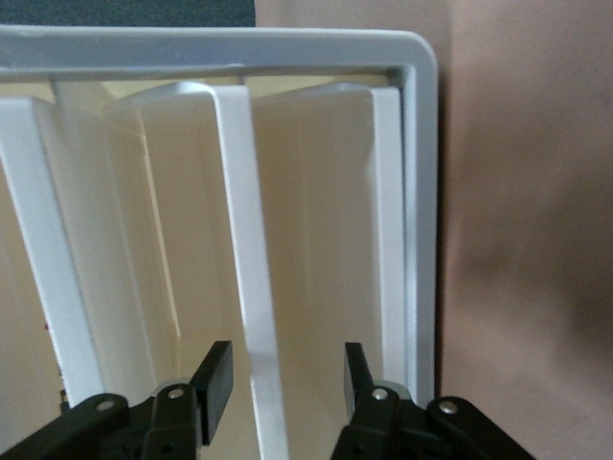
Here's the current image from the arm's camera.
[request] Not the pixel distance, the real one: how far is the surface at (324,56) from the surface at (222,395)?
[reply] The distance is about 13.8 cm.
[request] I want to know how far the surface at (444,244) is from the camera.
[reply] Close to 17.5 cm.
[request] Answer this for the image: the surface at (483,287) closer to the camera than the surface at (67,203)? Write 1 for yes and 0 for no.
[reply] 0
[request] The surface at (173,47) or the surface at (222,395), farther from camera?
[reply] The surface at (222,395).
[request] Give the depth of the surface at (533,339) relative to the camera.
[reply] That's 13.3 cm.
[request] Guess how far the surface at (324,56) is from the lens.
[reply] Somewhere near 13.9 cm.
